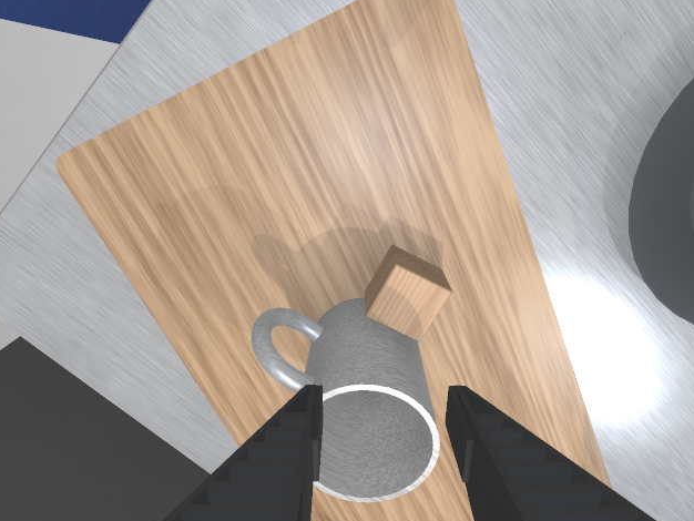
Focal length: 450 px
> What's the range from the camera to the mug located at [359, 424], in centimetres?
The mug located at [359, 424] is at a depth of 26.3 centimeters.
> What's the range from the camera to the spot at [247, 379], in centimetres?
The spot at [247, 379] is at a depth of 29.9 centimeters.
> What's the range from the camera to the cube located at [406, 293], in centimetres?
The cube located at [406, 293] is at a depth of 23.6 centimeters.
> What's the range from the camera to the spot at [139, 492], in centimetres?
The spot at [139, 492] is at a depth of 60.1 centimeters.
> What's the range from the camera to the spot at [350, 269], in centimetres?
The spot at [350, 269] is at a depth of 26.9 centimeters.
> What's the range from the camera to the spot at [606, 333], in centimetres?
The spot at [606, 333] is at a depth of 27.9 centimeters.
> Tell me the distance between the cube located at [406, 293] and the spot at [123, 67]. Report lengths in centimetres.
Going straight from the cube located at [406, 293] to the spot at [123, 67] covers 19.0 centimeters.
